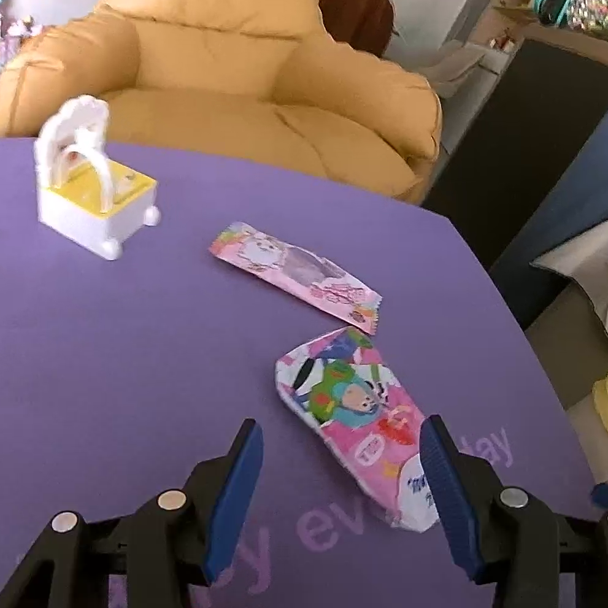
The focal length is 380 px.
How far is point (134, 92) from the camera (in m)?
0.45
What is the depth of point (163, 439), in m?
0.15
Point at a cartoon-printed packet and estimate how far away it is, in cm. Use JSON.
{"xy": [362, 430], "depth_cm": 17.3}
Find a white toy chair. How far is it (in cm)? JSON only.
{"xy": [95, 191], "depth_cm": 17.7}
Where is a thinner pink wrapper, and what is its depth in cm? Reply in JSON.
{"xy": [297, 274], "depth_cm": 22.8}
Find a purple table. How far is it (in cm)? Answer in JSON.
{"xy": [37, 375], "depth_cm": 13.3}
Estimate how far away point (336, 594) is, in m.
0.14
